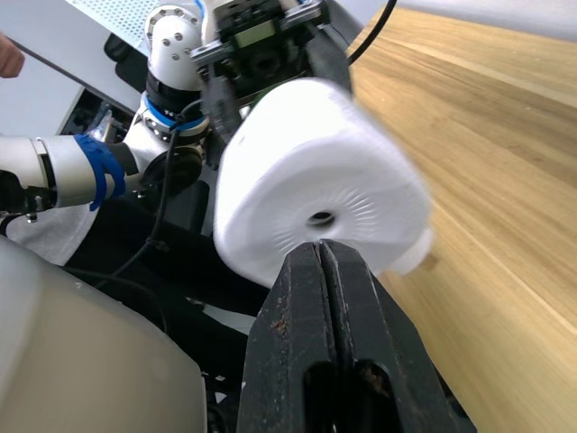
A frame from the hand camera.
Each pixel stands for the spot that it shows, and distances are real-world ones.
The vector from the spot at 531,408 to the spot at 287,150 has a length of 10.1 inches.
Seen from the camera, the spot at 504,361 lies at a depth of 9.9 inches.
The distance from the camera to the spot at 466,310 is 11.3 inches.
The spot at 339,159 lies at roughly 3.7 inches from the camera.
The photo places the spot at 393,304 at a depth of 2.7 inches.
